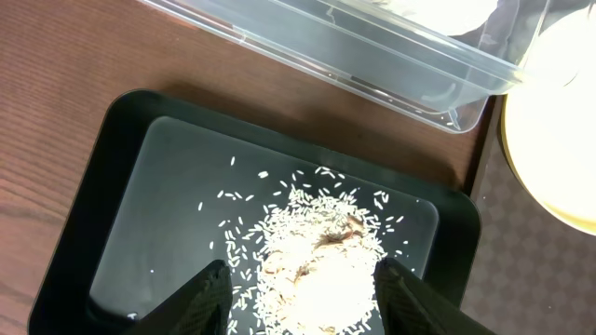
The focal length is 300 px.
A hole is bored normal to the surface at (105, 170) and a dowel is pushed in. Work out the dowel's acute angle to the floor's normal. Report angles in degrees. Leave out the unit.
80
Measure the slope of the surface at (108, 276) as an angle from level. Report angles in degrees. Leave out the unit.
1
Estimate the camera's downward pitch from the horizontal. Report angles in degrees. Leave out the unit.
85
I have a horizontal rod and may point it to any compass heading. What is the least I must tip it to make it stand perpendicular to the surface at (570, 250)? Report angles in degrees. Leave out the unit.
89
